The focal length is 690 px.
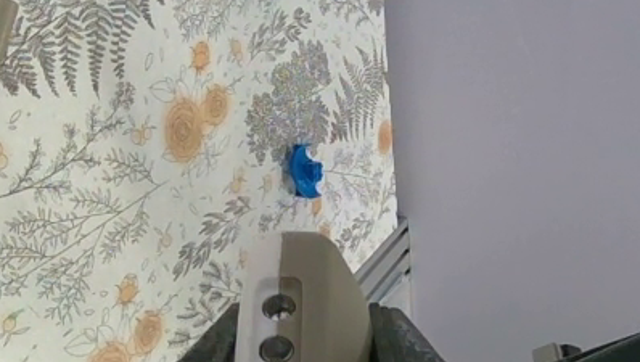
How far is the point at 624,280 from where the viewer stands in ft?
2.595

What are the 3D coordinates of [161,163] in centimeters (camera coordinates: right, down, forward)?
(-10.7, -1.1, 47.3)

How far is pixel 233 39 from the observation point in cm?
53.8

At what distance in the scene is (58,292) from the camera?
40.0cm

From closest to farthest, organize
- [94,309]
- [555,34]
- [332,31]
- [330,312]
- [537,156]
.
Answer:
[330,312]
[94,309]
[332,31]
[555,34]
[537,156]

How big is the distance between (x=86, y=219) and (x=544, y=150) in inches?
21.33

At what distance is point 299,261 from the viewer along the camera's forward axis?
0.370 feet

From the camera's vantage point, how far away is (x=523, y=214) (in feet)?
2.694

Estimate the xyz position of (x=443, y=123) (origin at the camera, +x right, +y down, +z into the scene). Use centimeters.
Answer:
(14.7, -6.8, 82.7)

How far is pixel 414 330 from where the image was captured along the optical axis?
4.77 inches

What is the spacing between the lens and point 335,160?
70.6 cm

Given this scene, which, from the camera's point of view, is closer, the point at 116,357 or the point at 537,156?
the point at 116,357

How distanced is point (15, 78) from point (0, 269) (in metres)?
0.101

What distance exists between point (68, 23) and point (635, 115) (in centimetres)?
57.6

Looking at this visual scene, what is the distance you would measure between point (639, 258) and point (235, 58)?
1.705 ft

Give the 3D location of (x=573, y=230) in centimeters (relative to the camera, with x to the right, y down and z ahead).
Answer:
(29.5, 5.9, 79.8)

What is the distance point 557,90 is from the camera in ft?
2.476

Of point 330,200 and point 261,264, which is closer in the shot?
point 261,264

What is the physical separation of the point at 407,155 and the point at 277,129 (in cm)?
29.8

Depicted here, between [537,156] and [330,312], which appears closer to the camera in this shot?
[330,312]

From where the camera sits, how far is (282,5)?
1.963 ft

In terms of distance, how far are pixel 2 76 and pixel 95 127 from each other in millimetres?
68

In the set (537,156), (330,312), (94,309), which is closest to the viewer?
(330,312)
